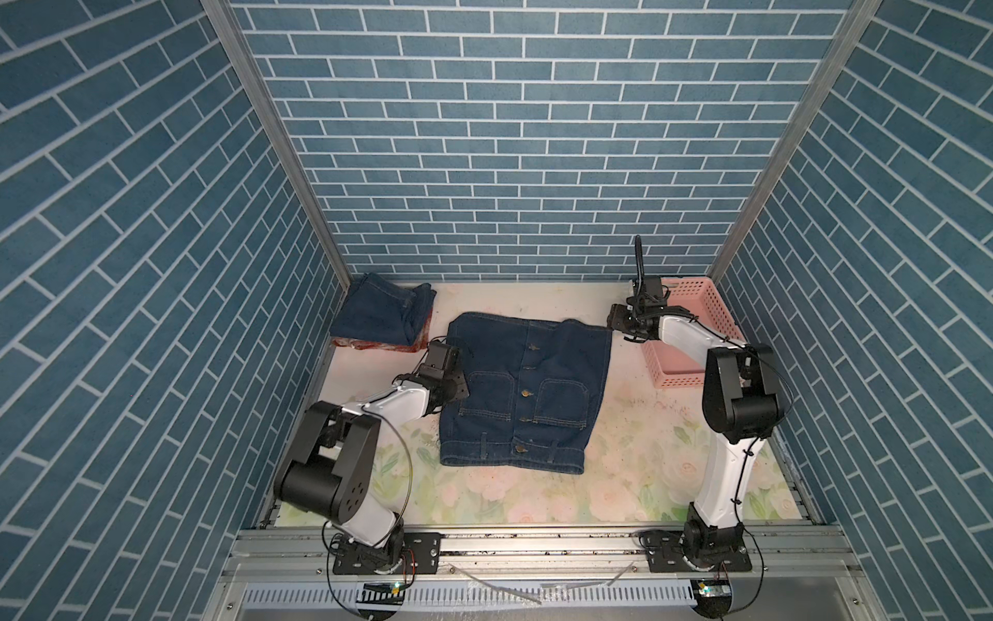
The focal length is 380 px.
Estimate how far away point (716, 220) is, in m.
1.106
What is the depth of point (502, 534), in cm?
78.5
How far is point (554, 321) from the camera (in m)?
1.129
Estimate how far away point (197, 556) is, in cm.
67.6
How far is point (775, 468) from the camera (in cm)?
87.2
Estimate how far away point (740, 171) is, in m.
0.986
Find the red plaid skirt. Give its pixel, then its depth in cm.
(412, 348), 105.1 cm
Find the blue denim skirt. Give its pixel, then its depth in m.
(375, 309), 1.060 m
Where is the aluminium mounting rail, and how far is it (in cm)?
(255, 556), 76.2 cm
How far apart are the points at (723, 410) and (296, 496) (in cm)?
57.4
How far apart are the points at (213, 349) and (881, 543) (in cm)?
128.5
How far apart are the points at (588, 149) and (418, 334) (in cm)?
66.2
